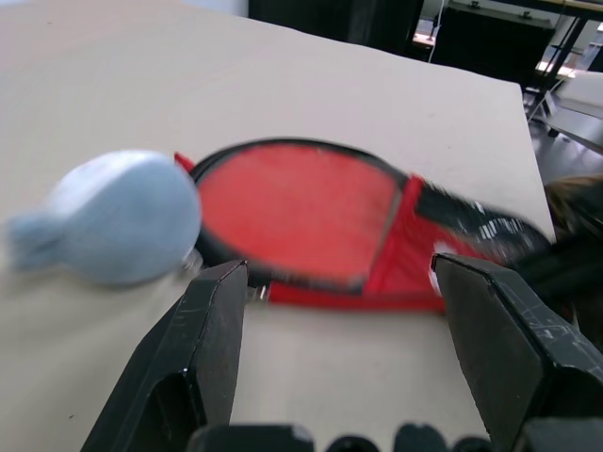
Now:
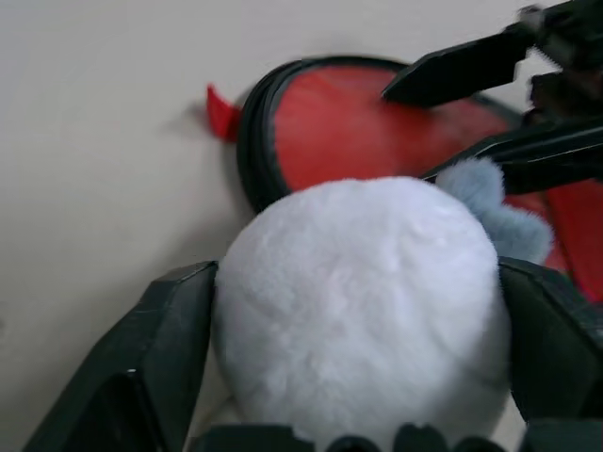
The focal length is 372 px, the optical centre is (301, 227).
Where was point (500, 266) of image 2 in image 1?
on the gripper
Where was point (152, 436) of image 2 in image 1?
on the gripper
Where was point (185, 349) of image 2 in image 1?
on the gripper
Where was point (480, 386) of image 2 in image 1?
out of view
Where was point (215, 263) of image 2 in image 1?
on the gripper
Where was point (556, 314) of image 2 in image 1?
on the gripper
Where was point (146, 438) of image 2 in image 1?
on the gripper
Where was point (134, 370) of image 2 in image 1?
on the gripper
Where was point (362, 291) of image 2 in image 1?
out of view
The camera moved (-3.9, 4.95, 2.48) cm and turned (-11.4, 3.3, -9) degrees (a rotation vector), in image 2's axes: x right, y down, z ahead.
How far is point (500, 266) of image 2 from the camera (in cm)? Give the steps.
In image 1: it moves with the camera, so can't triangulate
Estimated depth ≈ 8.6 cm
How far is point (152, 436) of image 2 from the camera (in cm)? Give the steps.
In image 1: it moves with the camera, so can't triangulate
Estimated depth ≈ 6.1 cm
